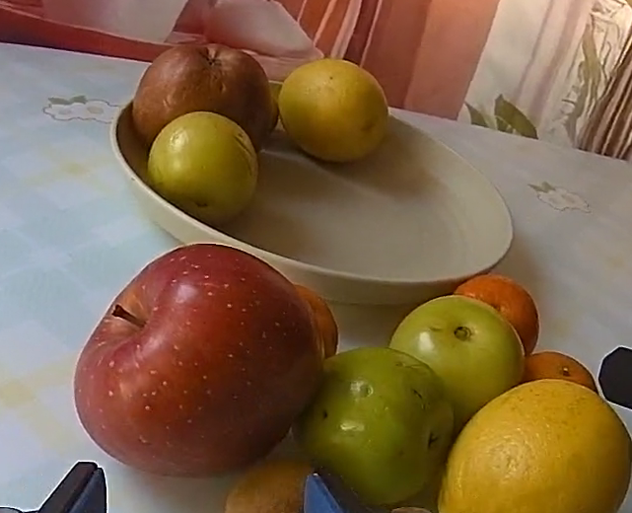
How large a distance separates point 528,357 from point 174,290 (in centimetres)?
14.6

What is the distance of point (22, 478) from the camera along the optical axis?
190 mm

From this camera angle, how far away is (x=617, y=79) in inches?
26.47

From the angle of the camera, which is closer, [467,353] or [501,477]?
[501,477]

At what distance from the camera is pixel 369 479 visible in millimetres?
199

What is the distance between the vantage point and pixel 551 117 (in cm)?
69.4

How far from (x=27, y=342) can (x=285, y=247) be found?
12.4 cm

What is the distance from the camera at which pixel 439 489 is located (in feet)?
0.711

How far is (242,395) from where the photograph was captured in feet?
0.592

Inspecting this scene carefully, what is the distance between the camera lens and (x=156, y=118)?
0.331 metres

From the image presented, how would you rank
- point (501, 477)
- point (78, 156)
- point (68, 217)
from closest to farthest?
point (501, 477), point (68, 217), point (78, 156)

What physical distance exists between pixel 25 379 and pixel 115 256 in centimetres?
7.9

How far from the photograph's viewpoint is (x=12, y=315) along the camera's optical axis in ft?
0.802

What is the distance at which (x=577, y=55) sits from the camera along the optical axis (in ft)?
2.155

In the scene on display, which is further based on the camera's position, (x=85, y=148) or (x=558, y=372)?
(x=85, y=148)

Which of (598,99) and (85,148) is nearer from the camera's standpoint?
(85,148)

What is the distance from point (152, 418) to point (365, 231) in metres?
0.195

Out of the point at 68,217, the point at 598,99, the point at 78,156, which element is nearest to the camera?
the point at 68,217

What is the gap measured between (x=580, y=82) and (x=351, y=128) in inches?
15.49

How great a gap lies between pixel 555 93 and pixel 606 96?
0.188 feet

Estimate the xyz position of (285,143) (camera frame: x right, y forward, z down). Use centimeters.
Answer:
(-1.6, 40.9, -6.3)

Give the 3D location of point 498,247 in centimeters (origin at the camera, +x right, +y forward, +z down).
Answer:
(8.4, 33.1, -0.5)

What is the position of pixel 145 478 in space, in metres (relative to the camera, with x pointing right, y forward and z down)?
(-0.049, 0.204, 0.065)
